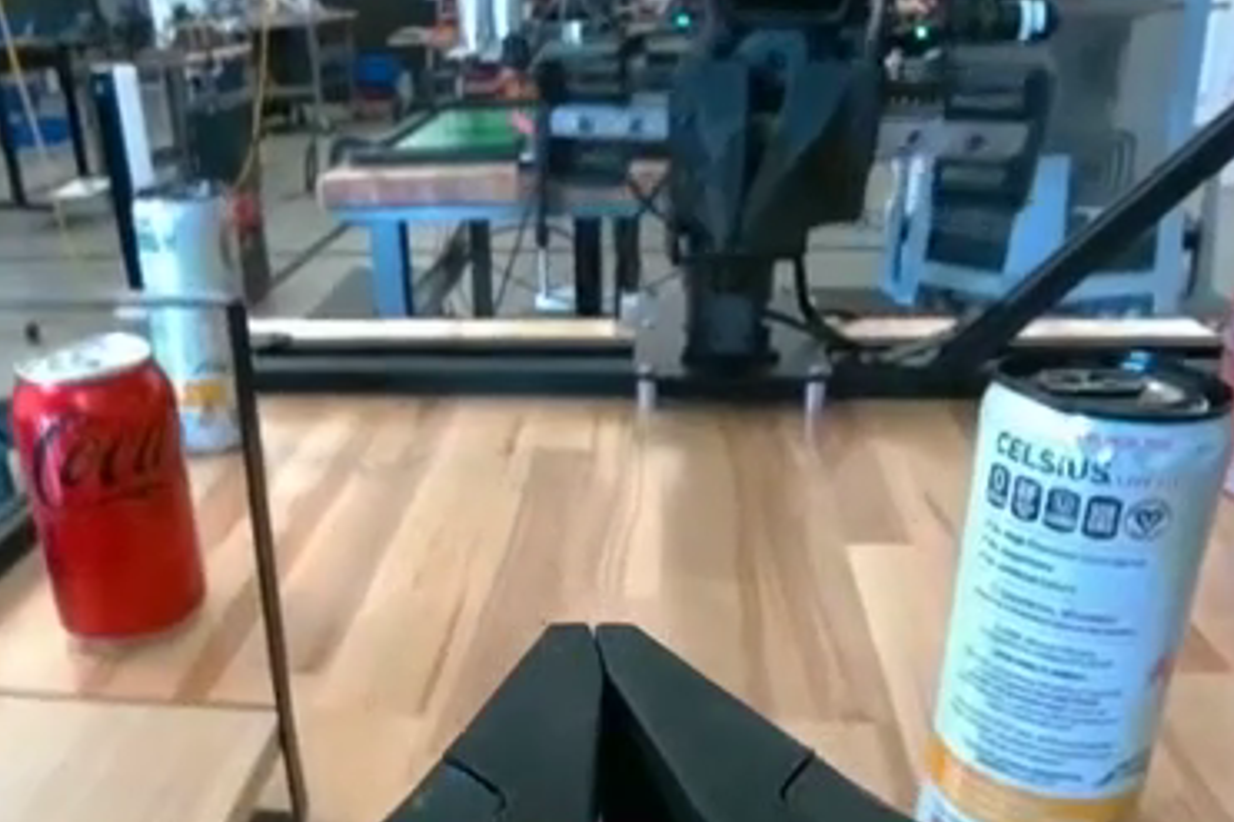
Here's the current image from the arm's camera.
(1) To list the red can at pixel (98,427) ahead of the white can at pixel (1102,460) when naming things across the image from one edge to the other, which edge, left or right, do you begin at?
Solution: left
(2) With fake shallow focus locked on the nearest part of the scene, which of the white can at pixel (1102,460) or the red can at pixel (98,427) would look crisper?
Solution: the white can
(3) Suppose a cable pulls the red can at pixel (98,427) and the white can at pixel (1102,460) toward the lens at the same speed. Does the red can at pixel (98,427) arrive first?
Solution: no
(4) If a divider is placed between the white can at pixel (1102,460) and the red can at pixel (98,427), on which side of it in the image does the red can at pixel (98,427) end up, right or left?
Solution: left
